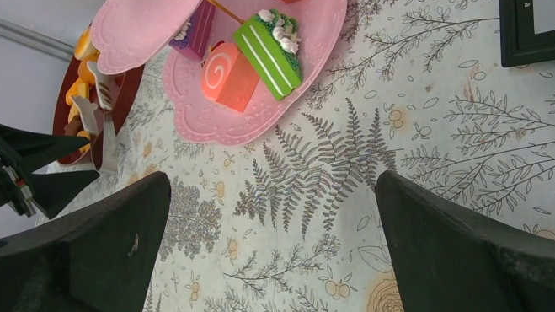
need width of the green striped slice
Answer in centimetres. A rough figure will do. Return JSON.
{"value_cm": 3}
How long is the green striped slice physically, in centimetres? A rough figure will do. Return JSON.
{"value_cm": 7}
